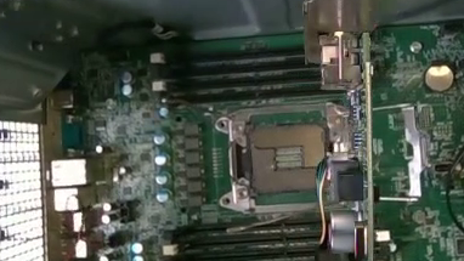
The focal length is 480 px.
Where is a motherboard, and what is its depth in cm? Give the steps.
Pixel: (204, 141)
Edges: (65, 211), (442, 191)
Apparent size = sqrt((442 - 65)^2 + (211 - 191)^2) = 378 px
Real size: about 26.8 cm
Depth = focal length * real size / apparent size = 480 * 26.8 / 378 = 34.0 cm
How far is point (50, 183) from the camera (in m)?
0.325
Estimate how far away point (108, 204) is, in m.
0.341
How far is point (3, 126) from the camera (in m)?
0.281
